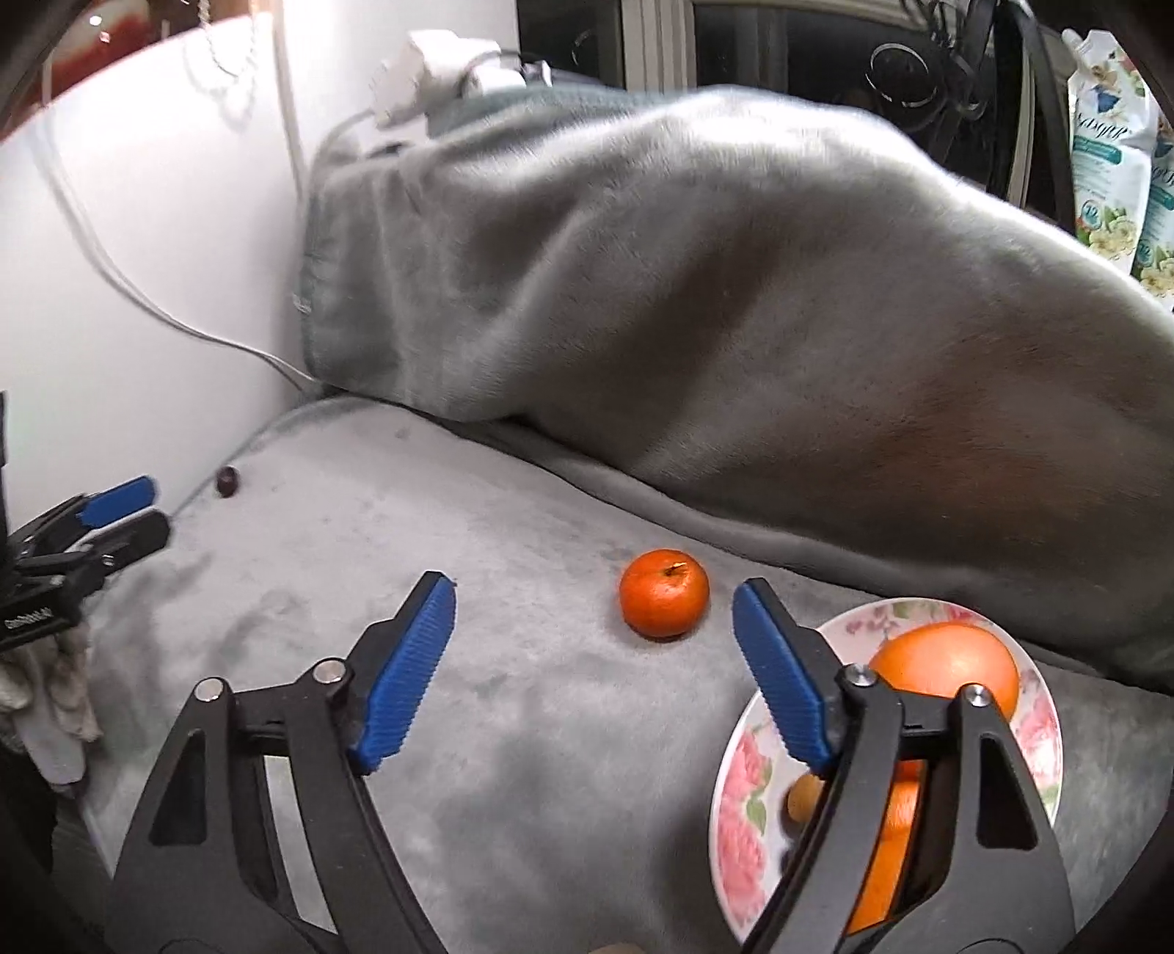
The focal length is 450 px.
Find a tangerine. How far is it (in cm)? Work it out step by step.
Location: (665, 593)
Edge pixels: (617, 595), (709, 595)
Size in the image = 709 - 617 = 92 px
True size ~ 4.1 cm
Depth = focal length * true size / size in the image = 450 * 4.1 / 92 = 20.1 cm
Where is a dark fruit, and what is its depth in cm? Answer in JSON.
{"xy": [226, 481], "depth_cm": 27.4}
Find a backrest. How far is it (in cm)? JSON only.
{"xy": [734, 294], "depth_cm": 16.5}
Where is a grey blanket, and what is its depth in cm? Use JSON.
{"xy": [514, 705], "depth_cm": 17.6}
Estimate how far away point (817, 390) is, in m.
0.160
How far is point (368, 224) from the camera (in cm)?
25.4
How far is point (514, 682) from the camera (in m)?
0.184
